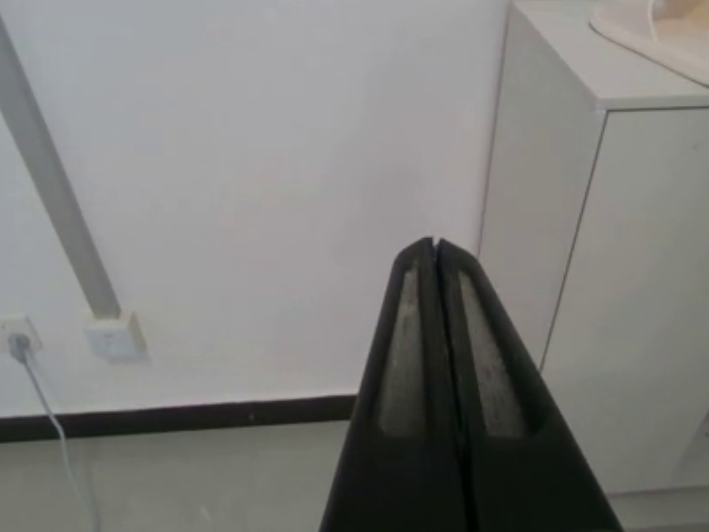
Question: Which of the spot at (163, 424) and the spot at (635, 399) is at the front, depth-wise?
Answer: the spot at (635, 399)

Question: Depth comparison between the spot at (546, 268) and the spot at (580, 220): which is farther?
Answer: the spot at (546, 268)

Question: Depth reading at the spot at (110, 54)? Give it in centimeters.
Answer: 74.2 centimeters

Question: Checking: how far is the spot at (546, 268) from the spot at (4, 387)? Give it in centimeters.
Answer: 101.6 centimeters

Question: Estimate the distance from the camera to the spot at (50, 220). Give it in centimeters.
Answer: 85.7 centimeters

